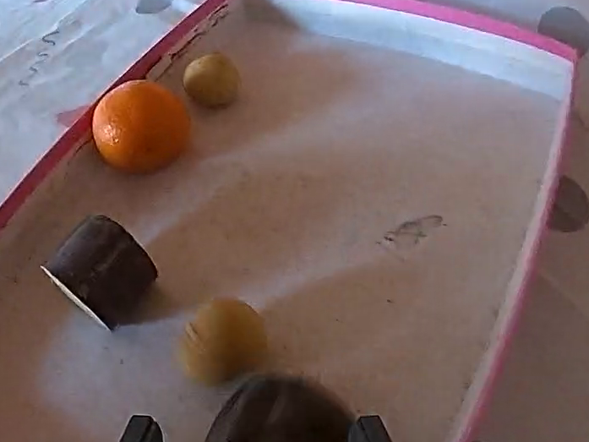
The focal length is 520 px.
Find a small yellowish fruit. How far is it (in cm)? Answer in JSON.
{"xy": [211, 79], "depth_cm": 22.2}
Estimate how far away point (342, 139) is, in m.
0.214
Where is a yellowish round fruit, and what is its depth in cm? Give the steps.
Pixel: (221, 339)
Opposite edges: (180, 356), (264, 324)
Apparent size = sqrt((264 - 180)^2 + (356 - 324)^2) = 90 px
Real size: about 2.8 cm
Depth = focal length * real size / apparent size = 520 * 2.8 / 90 = 16.2 cm
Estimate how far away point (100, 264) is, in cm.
16.4
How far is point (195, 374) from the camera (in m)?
0.155
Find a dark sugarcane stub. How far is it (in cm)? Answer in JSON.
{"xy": [106, 271], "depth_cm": 16.5}
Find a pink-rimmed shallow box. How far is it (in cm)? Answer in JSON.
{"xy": [545, 199], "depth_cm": 15.2}
